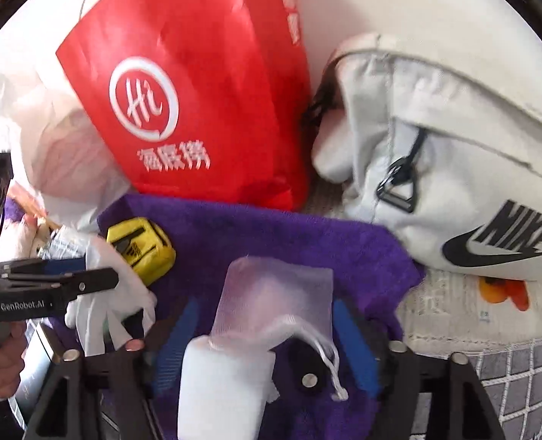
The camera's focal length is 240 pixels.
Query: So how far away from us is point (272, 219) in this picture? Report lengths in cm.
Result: 20.7 cm, roughly.
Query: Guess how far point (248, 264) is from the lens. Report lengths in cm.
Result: Approximately 19.1 cm.
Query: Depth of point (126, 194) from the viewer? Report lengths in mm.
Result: About 280 mm from the camera.
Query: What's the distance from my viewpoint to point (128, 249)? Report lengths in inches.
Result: Roughly 9.1 in from the viewpoint.
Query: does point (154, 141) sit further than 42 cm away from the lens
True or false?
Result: false
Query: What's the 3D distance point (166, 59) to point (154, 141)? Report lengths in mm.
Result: It's about 88 mm.
